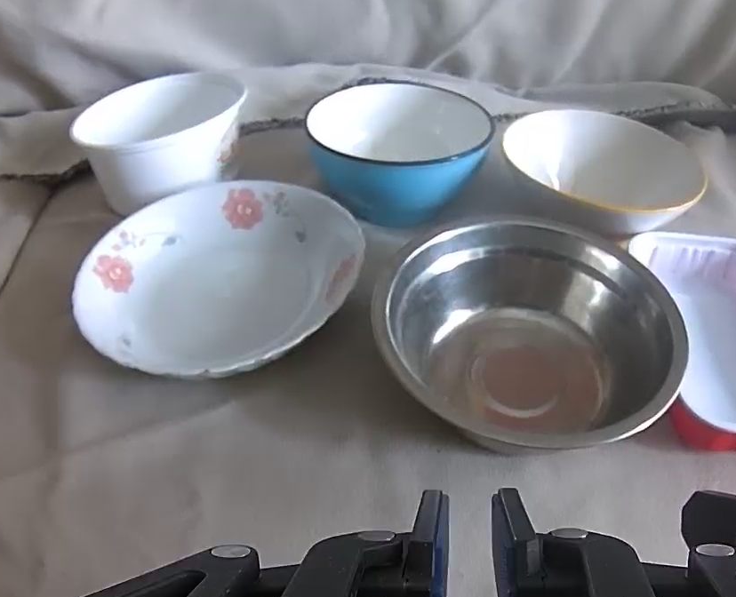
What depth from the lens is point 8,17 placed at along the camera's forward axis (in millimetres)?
602

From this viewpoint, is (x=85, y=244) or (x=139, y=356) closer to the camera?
(x=139, y=356)

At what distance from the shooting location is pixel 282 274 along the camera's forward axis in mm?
448

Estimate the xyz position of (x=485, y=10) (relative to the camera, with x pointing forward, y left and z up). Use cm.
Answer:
(66.5, -11.8, 31.3)

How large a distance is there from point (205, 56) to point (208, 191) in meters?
0.279

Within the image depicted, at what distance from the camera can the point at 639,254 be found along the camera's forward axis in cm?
43.1

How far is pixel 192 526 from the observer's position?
317 mm

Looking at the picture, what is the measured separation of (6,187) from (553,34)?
597mm

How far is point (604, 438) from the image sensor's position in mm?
294

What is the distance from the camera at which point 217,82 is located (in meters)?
0.551

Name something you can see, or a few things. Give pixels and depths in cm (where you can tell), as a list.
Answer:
- flowered plate (217, 278): 44.9 cm
- steel bowl (530, 329): 40.5 cm
- blue bowl (396, 149)
- white cup-shaped bowl (158, 138)

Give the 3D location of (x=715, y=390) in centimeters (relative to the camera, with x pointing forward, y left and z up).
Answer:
(37.2, -21.5, -5.5)

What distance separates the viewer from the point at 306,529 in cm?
31.7

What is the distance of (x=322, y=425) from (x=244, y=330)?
8.7cm

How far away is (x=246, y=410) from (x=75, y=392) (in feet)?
0.379

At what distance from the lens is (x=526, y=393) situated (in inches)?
14.81

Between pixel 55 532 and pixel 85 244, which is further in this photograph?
pixel 85 244

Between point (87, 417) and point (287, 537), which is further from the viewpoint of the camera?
point (87, 417)
